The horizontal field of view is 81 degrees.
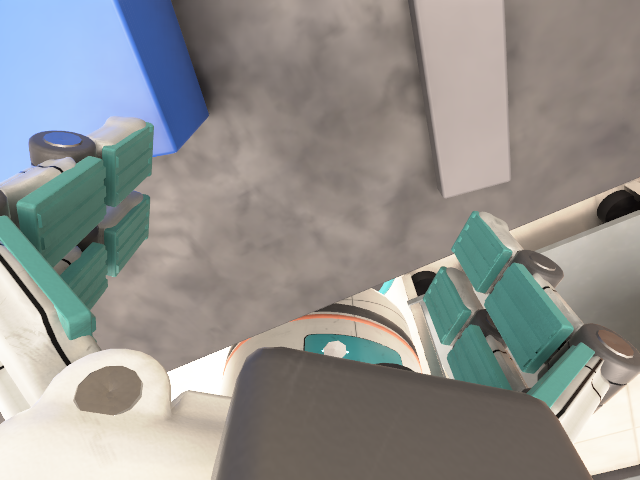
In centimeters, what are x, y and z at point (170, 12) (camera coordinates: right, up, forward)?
(-7.1, 10.8, 17.8)

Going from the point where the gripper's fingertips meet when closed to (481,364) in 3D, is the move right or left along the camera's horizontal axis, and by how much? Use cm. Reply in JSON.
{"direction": "right", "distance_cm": 5.7}

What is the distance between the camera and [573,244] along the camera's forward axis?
1011 millimetres

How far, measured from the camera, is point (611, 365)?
0.289ft

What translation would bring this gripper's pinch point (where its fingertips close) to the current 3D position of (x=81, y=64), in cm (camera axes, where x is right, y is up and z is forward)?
(-8.6, 6.0, -0.7)

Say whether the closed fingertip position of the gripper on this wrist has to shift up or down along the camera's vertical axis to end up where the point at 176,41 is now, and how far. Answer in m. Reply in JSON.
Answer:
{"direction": "up", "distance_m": 0.088}

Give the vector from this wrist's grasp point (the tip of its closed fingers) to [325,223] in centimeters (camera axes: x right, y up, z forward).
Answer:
(0.9, 0.4, 10.2)

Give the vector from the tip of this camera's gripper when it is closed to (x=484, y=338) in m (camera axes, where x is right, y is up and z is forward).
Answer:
(0.061, -0.040, -0.022)

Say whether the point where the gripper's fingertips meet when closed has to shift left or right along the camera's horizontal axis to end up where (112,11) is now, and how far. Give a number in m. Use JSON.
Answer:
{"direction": "left", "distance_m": 0.069}

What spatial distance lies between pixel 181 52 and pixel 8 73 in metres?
0.071

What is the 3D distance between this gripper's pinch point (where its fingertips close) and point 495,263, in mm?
70

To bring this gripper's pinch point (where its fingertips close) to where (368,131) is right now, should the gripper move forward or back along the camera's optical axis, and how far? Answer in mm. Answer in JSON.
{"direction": "forward", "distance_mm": 68}

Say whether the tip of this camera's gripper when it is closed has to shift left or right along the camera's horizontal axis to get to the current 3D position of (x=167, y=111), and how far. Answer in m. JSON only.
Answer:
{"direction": "left", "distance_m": 0.059}

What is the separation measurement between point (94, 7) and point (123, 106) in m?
0.034

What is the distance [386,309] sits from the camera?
535mm

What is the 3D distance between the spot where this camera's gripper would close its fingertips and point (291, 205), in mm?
96

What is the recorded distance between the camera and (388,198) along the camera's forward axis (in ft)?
0.792

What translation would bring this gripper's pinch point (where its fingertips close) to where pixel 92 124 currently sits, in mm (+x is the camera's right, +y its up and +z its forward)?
(-89, 41, 5)

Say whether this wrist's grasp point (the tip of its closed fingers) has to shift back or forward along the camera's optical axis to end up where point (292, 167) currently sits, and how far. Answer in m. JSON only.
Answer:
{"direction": "forward", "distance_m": 0.080}

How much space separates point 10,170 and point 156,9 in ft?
0.313
